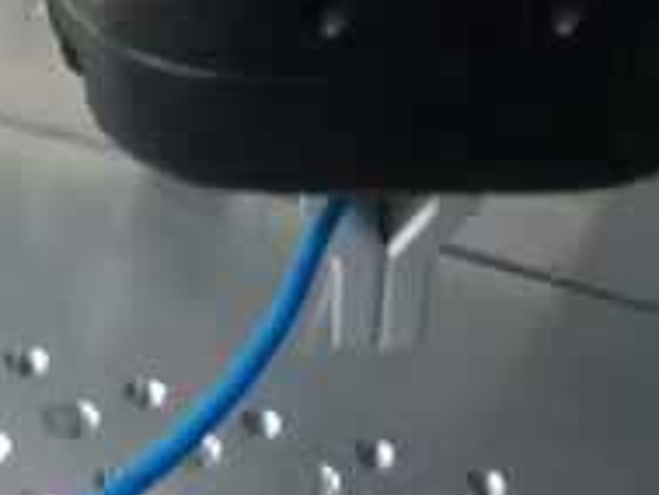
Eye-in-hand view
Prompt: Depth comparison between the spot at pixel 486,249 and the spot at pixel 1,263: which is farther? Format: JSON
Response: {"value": "spot at pixel 486,249"}

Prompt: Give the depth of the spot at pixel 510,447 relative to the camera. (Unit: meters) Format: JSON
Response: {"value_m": 0.190}

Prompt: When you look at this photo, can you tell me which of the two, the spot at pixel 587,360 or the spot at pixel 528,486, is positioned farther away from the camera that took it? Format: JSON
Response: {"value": "spot at pixel 587,360"}

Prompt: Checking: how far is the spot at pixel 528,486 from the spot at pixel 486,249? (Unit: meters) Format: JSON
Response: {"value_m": 0.071}

